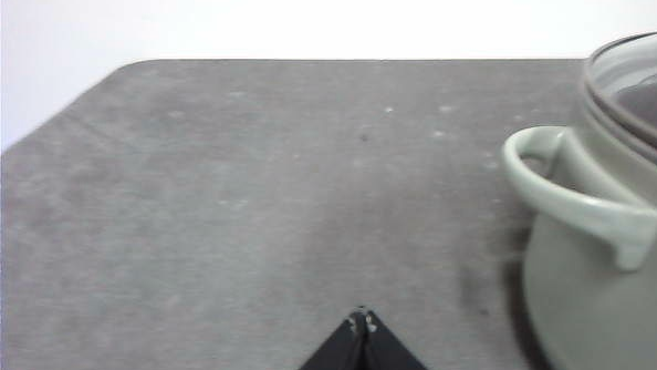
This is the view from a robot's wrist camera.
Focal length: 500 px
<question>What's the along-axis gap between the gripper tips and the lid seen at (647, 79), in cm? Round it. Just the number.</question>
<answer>16</answer>
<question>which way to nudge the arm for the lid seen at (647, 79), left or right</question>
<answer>right</answer>
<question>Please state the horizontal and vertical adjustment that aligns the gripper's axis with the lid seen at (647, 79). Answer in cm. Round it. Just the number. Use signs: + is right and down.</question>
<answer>[15, -5]</answer>
